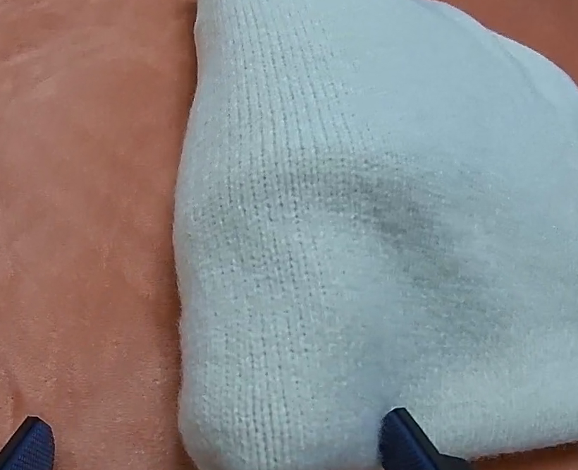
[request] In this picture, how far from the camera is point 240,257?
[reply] 119mm
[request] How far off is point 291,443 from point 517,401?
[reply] 104mm
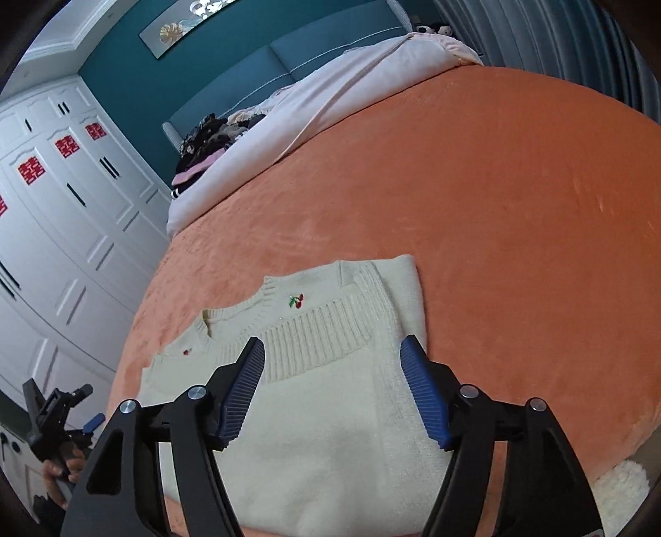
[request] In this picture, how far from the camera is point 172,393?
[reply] 328mm
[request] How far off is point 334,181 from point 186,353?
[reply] 439mm
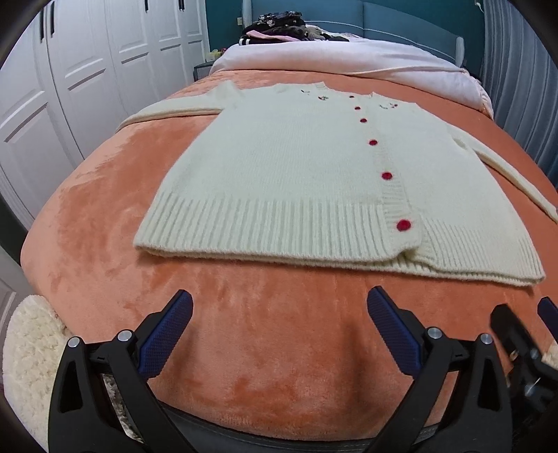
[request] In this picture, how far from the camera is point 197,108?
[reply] 368mm
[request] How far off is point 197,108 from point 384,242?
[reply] 415mm
